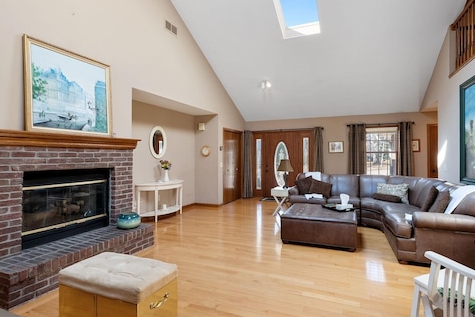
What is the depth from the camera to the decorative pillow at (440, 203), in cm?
323.0
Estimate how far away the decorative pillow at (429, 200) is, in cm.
367.7
